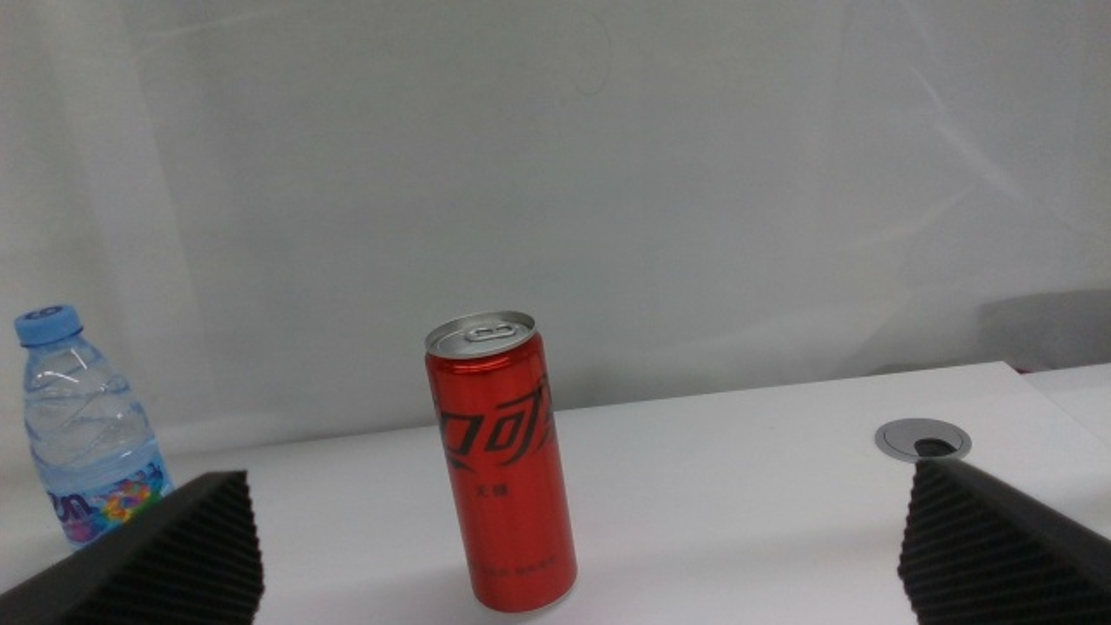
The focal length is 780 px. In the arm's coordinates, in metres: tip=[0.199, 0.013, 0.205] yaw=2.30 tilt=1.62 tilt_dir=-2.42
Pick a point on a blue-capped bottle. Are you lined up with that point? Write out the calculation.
Blue-capped bottle: at (84, 434)
Going straight down, the gripper lands: below the picture
Offset right in the picture ≈ -0.290 m
Offset up in the picture ≈ 0.304 m
Picture right, in the arm's axes = (cos(yaw), sin(yaw)) = (cos(2.30), sin(2.30)) = (-0.666, 0.746)
Picture up, in the arm's axes = (-sin(yaw), cos(yaw)) = (-0.746, -0.666)
Move = offset right × picture right + offset up × picture up = -0.290 × (-0.666, 0.746) + 0.304 × (-0.746, -0.666) = (-0.034, -0.419) m
Target = tip + move = (0.199, 0.013) + (-0.034, -0.419) = (0.165, -0.406) m
Length of the move = √((-0.034)² + (-0.419)²) = 0.420 m
Lined up (within 0.02 m)? 0.420 ≥ 0.02, so no
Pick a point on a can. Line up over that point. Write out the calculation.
Can: at (504, 459)
Going straight down, the gripper lands: below the picture
Offset right in the picture ≈ -0.041 m
Offset up in the picture ≈ 0.220 m
Picture right, in the arm's axes = (cos(yaw), sin(yaw)) = (cos(2.30), sin(2.30)) = (-0.666, 0.746)
Picture up, in the arm's axes = (-sin(yaw), cos(yaw)) = (-0.746, -0.666)
Move = offset right × picture right + offset up × picture up = -0.041 × (-0.666, 0.746) + 0.220 × (-0.746, -0.666) = (-0.137, -0.177) m
Target = tip + move = (0.199, 0.013) + (-0.137, -0.177) = (0.062, -0.164) m
Length of the move = √((-0.137)² + (-0.177)²) = 0.224 m
Lined up to begin with (within 0.02 m)? 0.224 ≥ 0.02, so no
